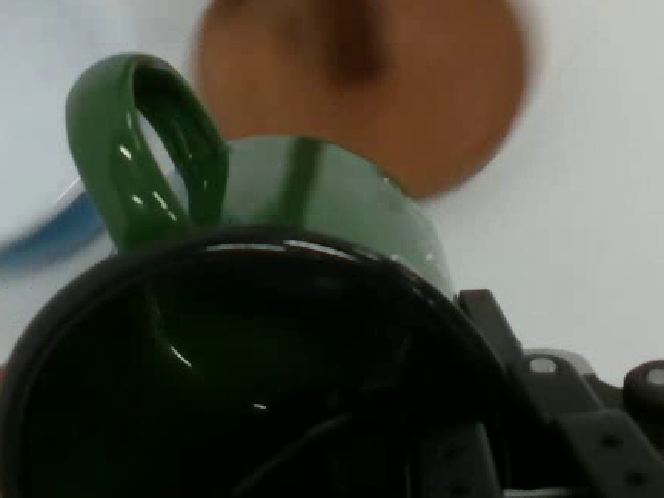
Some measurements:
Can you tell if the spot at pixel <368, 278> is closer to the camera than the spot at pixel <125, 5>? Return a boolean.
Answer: true
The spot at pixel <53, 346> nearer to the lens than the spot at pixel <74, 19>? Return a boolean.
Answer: true
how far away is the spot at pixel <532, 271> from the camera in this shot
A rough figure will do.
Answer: 36 cm
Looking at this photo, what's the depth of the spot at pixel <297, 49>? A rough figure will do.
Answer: 41 cm
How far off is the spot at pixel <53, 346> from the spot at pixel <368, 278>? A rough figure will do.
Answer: 5 cm
